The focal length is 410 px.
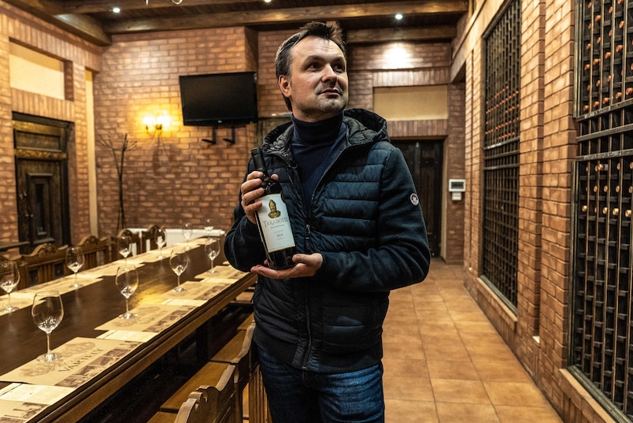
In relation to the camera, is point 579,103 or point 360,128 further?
point 579,103

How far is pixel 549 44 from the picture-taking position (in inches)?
97.3

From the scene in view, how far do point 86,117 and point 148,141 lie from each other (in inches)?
37.4

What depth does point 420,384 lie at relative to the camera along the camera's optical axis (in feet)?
9.19

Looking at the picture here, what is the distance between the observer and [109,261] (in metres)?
3.72

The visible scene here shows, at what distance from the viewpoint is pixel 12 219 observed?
15.8 ft

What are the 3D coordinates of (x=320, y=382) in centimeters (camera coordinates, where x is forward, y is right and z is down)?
(110, 1, 45)

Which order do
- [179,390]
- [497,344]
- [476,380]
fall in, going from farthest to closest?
[497,344] → [476,380] → [179,390]

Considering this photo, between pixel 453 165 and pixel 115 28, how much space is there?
5.48 metres

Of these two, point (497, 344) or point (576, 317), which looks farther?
point (497, 344)

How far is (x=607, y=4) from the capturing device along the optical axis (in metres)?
1.93

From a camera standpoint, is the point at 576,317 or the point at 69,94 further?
the point at 69,94

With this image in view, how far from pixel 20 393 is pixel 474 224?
4388 mm

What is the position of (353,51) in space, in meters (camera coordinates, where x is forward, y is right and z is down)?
(6.63, 0.59, -2.58)

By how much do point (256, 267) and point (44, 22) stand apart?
5876 millimetres

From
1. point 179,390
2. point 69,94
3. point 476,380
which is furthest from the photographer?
point 69,94

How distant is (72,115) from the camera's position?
5.75 m

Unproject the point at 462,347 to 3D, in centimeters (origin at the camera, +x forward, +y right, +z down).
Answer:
(341, 121, 113)

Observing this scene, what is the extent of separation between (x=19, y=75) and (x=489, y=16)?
547 centimetres

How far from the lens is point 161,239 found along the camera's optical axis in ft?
11.7

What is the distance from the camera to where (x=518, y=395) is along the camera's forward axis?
2638mm

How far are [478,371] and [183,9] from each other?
17.8ft

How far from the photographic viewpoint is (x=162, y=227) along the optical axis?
609cm
